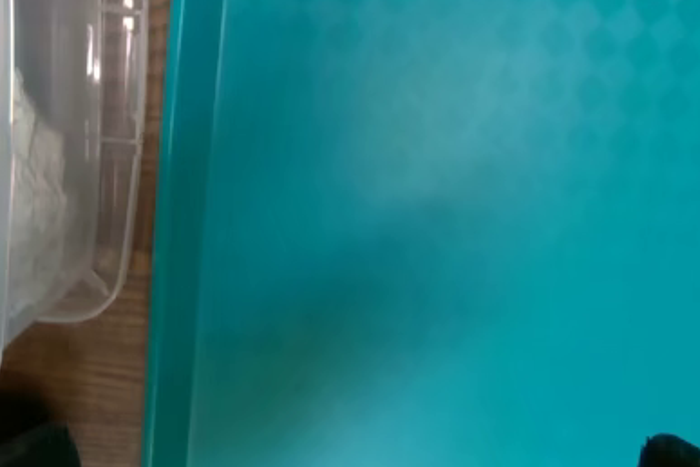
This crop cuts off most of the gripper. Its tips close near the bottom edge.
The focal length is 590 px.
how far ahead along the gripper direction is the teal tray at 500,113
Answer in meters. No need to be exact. roughly 0.16 m
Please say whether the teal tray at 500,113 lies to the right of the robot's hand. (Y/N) Y
